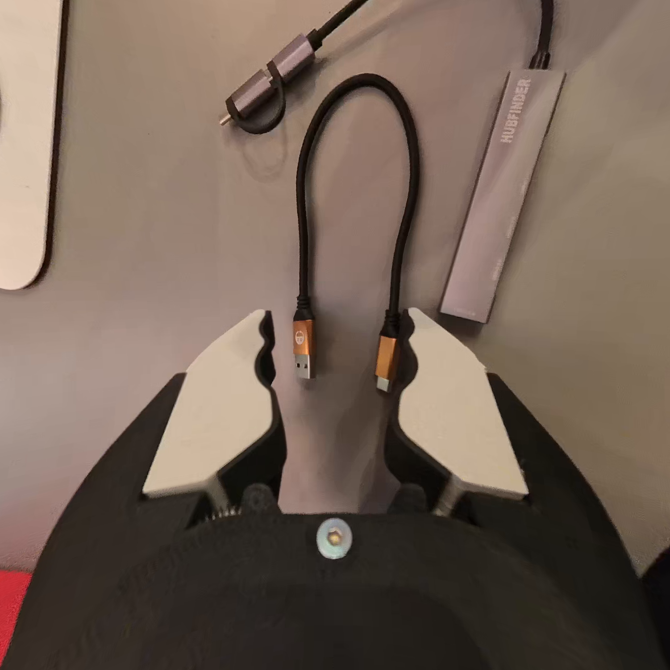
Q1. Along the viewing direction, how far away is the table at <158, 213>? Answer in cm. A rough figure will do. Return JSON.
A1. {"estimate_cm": 17}

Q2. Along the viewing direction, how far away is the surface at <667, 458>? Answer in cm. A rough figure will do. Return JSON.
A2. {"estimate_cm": 12}

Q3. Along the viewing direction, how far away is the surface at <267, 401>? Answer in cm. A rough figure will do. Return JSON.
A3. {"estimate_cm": 8}

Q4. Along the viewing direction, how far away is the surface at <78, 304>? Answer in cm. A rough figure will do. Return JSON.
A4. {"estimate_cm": 19}

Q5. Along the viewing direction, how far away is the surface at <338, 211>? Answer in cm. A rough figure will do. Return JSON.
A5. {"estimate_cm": 15}

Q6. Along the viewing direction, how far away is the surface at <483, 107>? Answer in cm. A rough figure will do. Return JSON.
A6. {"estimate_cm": 13}

